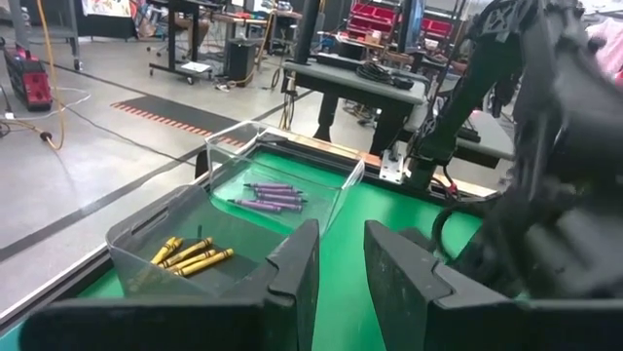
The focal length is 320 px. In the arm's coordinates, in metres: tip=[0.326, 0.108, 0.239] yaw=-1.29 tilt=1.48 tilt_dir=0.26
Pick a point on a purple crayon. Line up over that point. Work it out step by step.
Purple crayon: pixel (254, 205)
Going straight down, the gripper lands: below the image
Gap right in the image ≈ -0.071 m
Gap up in the image ≈ 0.369 m
Image right, in the arm's axes = (cos(yaw), sin(yaw)) = (cos(-1.29), sin(-1.29)) = (0.277, -0.961)
Image up, in the arm's axes = (-sin(yaw), cos(yaw)) = (0.961, 0.277)
Move = gap right × image right + gap up × image up = -0.071 × (0.277, -0.961) + 0.369 × (0.961, 0.277) = (0.335, 0.170) m
Goal = tip + move = (0.326, 0.108) + (0.335, 0.170) = (0.661, 0.278) m
Length of the move = √(0.335² + 0.170²) = 0.376 m
Lined up before the move (within 0.02 m)? 0.376 ≥ 0.02, so no
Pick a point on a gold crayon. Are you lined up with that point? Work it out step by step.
Gold crayon: pixel (178, 257)
Going straight down, the gripper lands: below the image
Gap right in the image ≈ -0.141 m
Gap up in the image ≈ 0.221 m
Image right, in the arm's axes = (cos(yaw), sin(yaw)) = (cos(-1.29), sin(-1.29)) = (0.277, -0.961)
Image up, in the arm's axes = (-sin(yaw), cos(yaw)) = (0.961, 0.277)
Move = gap right × image right + gap up × image up = -0.141 × (0.277, -0.961) + 0.221 × (0.961, 0.277) = (0.173, 0.197) m
Goal = tip + move = (0.326, 0.108) + (0.173, 0.197) = (0.499, 0.305) m
Length of the move = √(0.173² + 0.197²) = 0.262 m
Lined up (within 0.02 m)? 0.262 ≥ 0.02, so no
